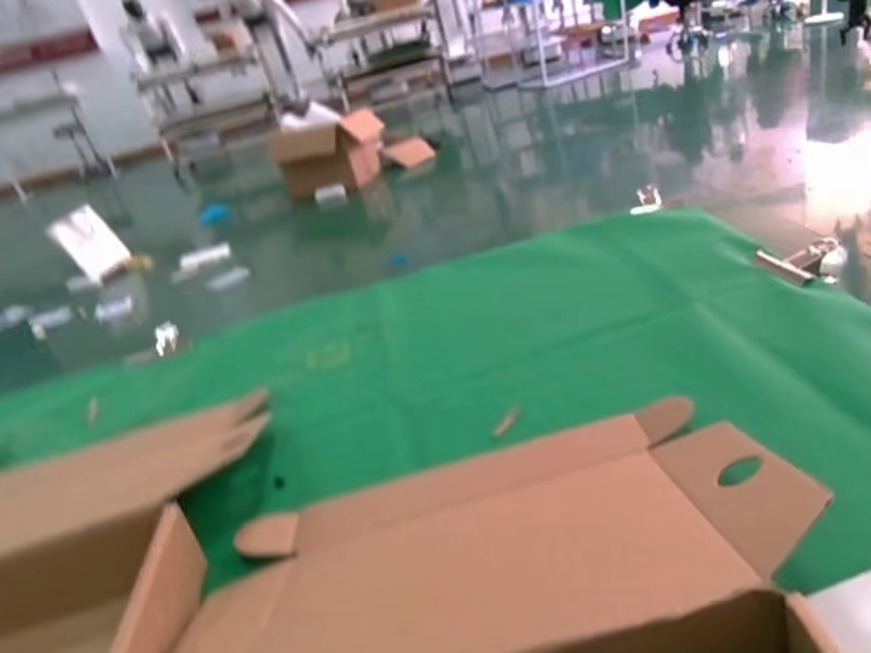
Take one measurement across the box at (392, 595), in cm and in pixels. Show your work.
True size ≈ 31.0 cm
Edges: (121, 633), (797, 540)
Apparent size = √((797 − 121)² + (633 − 540)²) = 682 px
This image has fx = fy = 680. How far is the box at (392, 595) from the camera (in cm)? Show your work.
Depth = focal length × true size ÷ apparent size = 680 × 31.0 ÷ 682 = 30.9 cm
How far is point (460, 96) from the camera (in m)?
6.275
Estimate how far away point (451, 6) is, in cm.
604.2
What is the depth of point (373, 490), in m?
0.465
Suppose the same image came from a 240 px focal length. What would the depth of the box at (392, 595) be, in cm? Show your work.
Depth = focal length × true size ÷ apparent size = 240 × 31.0 ÷ 682 = 10.9 cm
